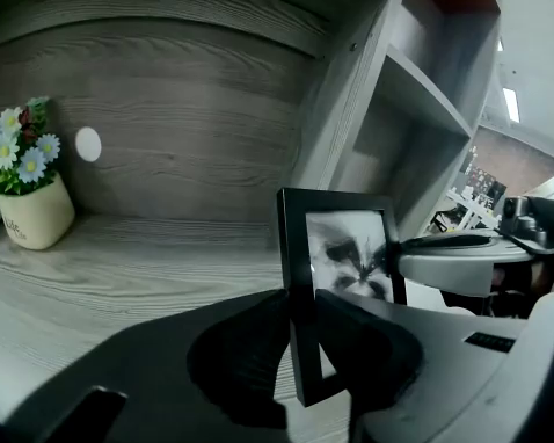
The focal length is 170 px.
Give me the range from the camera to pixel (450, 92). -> 17.4 centimetres
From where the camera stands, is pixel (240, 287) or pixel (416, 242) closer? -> pixel (416, 242)
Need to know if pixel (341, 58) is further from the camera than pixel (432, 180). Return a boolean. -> false
